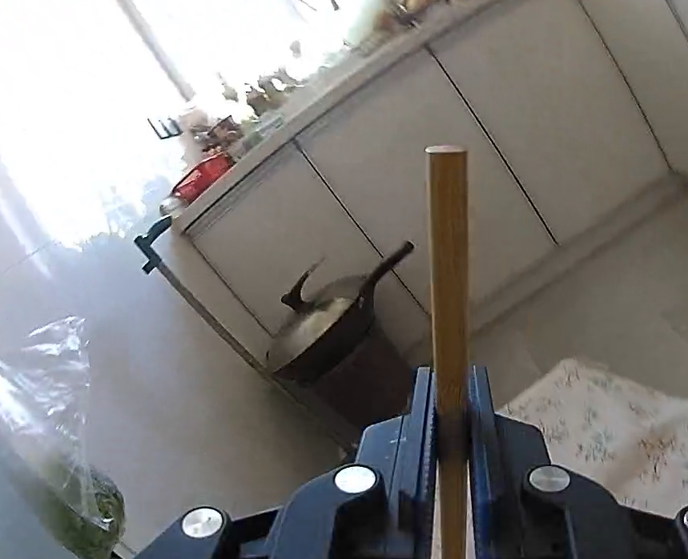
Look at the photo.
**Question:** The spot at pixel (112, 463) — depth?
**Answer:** The camera is 68.4cm from the spot at pixel (112, 463).

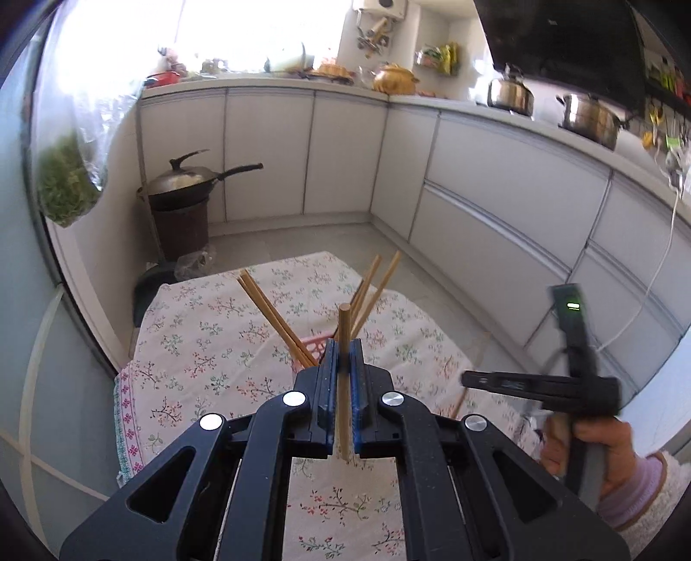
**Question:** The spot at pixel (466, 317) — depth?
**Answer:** The camera is 99.8cm from the spot at pixel (466, 317).

